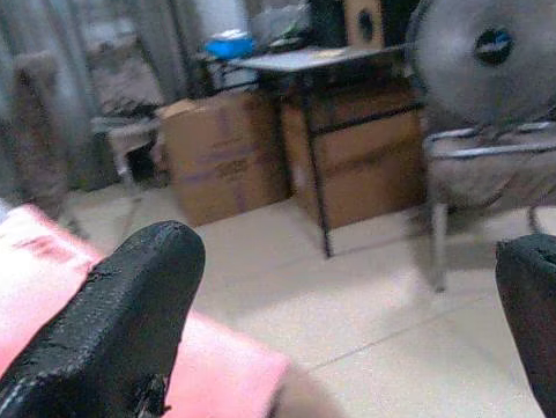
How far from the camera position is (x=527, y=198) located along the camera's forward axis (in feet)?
3.986

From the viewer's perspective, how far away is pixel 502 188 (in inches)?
47.86

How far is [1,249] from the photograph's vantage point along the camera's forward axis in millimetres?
533

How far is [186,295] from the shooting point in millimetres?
94

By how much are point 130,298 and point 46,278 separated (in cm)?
50.0

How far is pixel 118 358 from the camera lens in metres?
0.067

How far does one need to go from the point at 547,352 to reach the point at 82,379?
0.073 metres

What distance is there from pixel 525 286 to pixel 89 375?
0.074 metres

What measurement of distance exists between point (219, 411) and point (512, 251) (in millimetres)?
488

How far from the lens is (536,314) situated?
0.080 meters

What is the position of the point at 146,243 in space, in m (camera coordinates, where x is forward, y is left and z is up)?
(0.086, 0.023, -0.006)

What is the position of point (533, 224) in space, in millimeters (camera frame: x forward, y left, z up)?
(1624, -912, -54)

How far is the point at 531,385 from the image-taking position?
8.6 centimetres

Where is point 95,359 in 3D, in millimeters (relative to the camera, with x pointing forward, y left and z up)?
(62, 23, -19)

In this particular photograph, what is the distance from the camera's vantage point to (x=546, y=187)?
1186 mm

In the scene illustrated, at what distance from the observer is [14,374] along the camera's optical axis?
5.9cm
